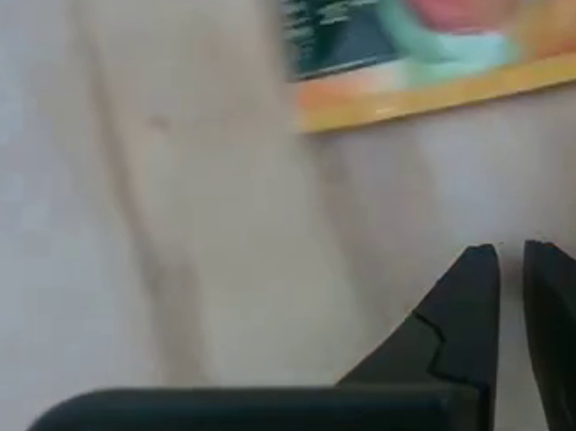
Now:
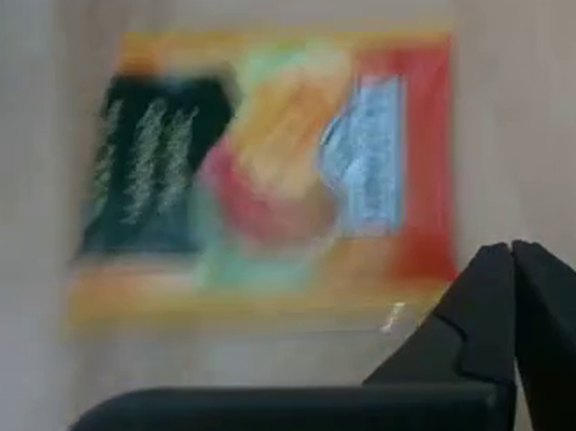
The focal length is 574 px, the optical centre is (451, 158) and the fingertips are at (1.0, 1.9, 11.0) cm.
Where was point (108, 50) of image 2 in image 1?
out of view
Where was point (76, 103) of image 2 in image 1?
out of view
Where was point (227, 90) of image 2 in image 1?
out of view
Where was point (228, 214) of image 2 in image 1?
[417, 10]
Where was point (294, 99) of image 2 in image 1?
out of view
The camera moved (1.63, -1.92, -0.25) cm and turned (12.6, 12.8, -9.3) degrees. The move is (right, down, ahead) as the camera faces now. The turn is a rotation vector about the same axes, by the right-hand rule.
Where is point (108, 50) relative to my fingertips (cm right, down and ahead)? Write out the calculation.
Same point in image 1: out of view, so can't triangulate
Depth ~ 13.4 cm
Right of the camera = (x - centre x) * depth / focal length = (108 - 451) * 13.4 / 574 = -8.0 cm
Down from the camera = (y - centre y) * depth / focal length = (50 - 158) * 13.4 / 574 = -2.5 cm
From the fingertips = (right, down, depth) - fingertips = (-8.0, -2.5, 13.4) - (1.0, 1.9, 11.0) = (-9.0, -4.4, 2.4) cm
Between the fingers? no
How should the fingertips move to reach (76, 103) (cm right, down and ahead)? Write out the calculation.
Same point in image 1: out of view, so can't triangulate
Depth ~ 12.9 cm
Right of the camera = (x - centre x) * depth / focal length = (76 - 451) * 12.9 / 574 = -8.4 cm
Down from the camera = (y - centre y) * depth / focal length = (103 - 158) * 12.9 / 574 = -1.2 cm
From the fingertips = (right, down, depth) - fingertips = (-8.4, -1.2, 12.9) - (1.0, 1.9, 11.0) = (-9.4, -3.1, 1.9) cm
Between the fingers? no
